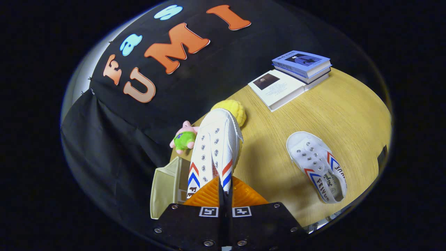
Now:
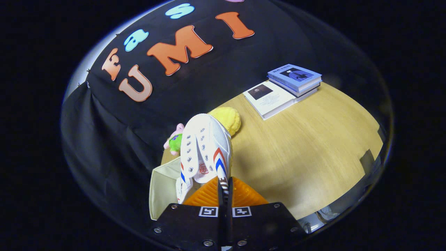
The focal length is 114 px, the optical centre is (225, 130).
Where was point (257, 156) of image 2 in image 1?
[263, 153]
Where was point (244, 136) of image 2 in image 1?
[249, 131]
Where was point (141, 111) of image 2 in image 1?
[148, 112]
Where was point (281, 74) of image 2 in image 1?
[286, 61]
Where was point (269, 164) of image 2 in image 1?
[276, 160]
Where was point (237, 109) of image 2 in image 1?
[242, 101]
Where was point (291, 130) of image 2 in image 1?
[302, 122]
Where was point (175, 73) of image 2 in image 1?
[176, 70]
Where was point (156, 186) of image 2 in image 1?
[159, 186]
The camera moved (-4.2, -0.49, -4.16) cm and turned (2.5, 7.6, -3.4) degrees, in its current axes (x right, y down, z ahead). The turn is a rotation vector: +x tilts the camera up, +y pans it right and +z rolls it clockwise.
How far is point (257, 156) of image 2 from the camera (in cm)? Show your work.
Match in image 1: (263, 153)
Lens distortion: too large to triangulate
Depth ≈ 35.9 cm
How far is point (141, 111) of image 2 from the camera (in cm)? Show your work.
Match in image 1: (148, 112)
Lens distortion: too large to triangulate
Depth ≈ 74.1 cm
